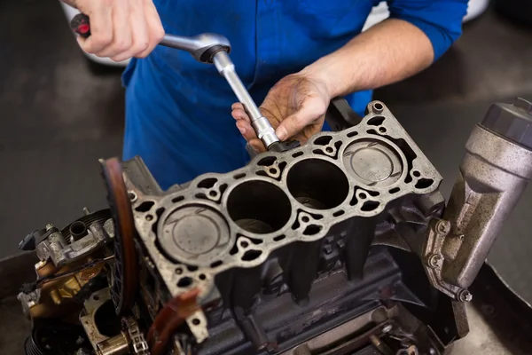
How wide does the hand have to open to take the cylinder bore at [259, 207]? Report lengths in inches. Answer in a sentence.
The span of the cylinder bore at [259, 207] from edge to edge is 3.3in.

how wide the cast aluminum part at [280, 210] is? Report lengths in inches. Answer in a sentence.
The estimated width of the cast aluminum part at [280, 210] is 7.2in.

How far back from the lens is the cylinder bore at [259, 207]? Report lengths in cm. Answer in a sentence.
Looking through the camera, the cylinder bore at [259, 207] is about 110.5cm away.

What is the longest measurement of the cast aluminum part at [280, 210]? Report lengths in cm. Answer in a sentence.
The object referred to as the cast aluminum part at [280, 210] is roughly 37.5cm long.

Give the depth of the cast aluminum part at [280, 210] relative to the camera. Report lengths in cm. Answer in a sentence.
Relative to the camera, the cast aluminum part at [280, 210] sits at a depth of 108.8cm.

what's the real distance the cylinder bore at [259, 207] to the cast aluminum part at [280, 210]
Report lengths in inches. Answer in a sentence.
The cast aluminum part at [280, 210] lies at a distance from the cylinder bore at [259, 207] of about 1.3in.

